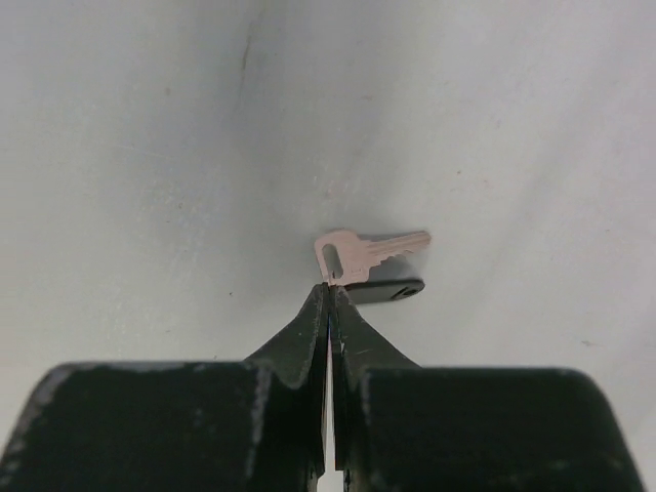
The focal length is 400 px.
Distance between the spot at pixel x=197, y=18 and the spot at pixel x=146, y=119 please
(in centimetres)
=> approx. 3.9 centimetres
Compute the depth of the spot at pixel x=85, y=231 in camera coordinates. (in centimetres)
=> approx. 15.2 centimetres
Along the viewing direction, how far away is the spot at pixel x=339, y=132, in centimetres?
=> approx. 15.7 centimetres
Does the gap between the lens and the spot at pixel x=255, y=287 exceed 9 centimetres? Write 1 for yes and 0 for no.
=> 1
